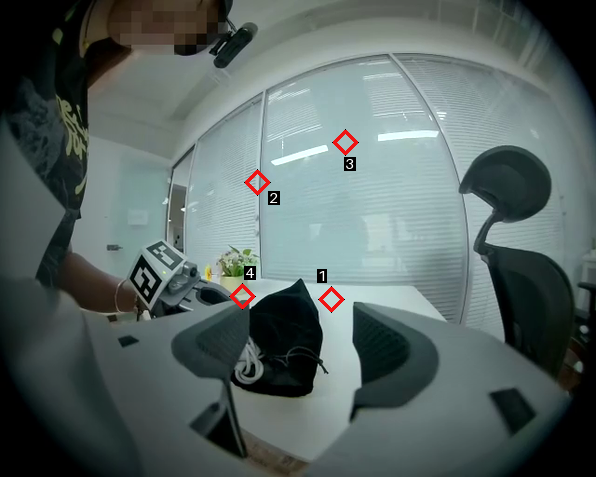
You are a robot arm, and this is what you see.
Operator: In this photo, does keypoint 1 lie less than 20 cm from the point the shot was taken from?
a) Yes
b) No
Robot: b
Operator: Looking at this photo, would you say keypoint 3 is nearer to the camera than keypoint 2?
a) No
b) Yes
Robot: b
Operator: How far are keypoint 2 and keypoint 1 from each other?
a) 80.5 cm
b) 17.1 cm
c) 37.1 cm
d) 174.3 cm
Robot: a
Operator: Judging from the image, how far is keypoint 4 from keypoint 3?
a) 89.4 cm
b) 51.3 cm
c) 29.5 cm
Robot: a
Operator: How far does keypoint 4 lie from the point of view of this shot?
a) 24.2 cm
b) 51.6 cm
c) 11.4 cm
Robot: b
